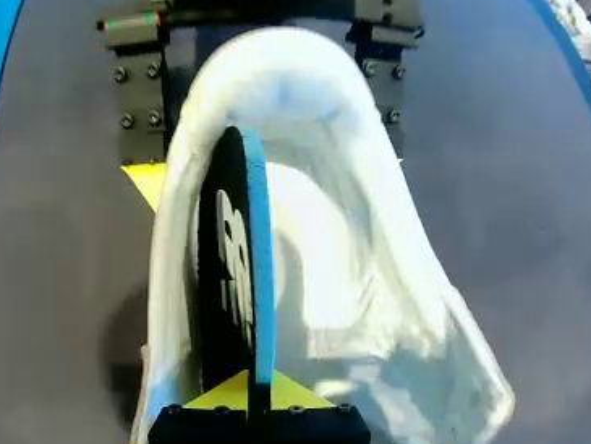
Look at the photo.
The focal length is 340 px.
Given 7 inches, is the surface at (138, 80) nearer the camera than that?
Yep
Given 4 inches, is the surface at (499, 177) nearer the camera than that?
Nope
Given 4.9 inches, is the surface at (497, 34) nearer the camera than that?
Nope
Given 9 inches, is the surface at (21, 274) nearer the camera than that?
Yep
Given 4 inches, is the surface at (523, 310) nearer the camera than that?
Nope
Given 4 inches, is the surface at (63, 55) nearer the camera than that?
Nope
